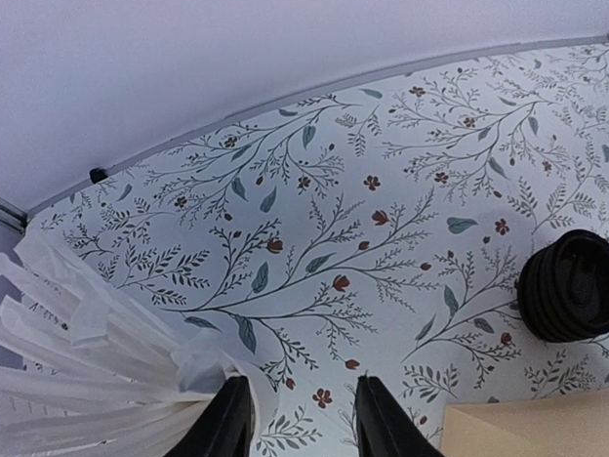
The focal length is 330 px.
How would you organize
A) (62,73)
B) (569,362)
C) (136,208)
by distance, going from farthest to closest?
(136,208) > (62,73) > (569,362)

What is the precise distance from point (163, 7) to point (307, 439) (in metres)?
0.427

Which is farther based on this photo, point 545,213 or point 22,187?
point 22,187

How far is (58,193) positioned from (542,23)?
82.2 centimetres

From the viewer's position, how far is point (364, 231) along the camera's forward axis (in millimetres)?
316

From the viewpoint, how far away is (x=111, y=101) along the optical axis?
0.335 metres

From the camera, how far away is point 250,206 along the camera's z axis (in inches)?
13.62

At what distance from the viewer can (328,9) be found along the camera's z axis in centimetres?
31.4

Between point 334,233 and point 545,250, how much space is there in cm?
19.7

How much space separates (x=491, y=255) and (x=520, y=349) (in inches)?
3.73

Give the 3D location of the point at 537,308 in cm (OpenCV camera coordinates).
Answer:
(19.0, 6.6, 22.1)

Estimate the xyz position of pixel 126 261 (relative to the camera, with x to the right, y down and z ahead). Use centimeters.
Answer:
(-20.6, 3.8, 34.6)

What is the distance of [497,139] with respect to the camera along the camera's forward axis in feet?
1.086

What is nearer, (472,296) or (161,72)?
(472,296)

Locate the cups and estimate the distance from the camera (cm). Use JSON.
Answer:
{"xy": [564, 288], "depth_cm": 21.2}

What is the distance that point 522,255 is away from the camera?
279 mm

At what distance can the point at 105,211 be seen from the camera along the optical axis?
37.9cm

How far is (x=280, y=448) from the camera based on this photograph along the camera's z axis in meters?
0.250
